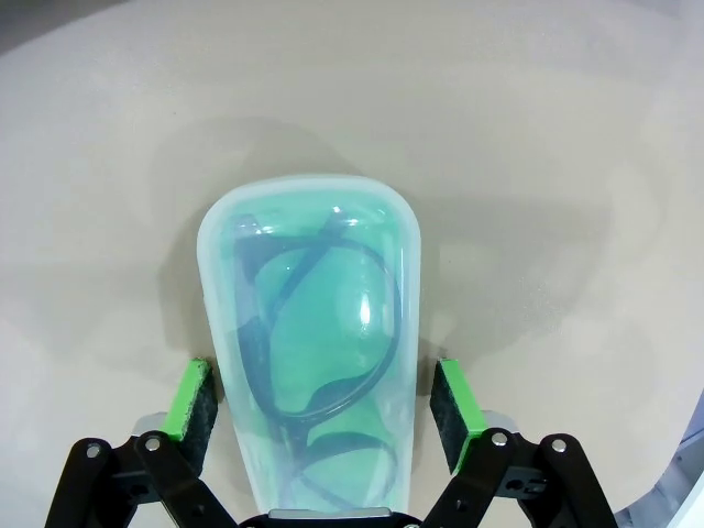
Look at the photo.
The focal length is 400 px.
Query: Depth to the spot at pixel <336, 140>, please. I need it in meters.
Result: 0.115 m
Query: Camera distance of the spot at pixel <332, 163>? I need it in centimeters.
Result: 11.7 cm
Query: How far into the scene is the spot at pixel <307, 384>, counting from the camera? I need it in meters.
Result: 0.116 m
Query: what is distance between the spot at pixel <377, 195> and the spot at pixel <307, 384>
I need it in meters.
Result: 0.059 m
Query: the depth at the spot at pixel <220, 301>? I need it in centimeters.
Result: 10.9 cm
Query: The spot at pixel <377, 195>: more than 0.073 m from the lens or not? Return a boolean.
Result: true
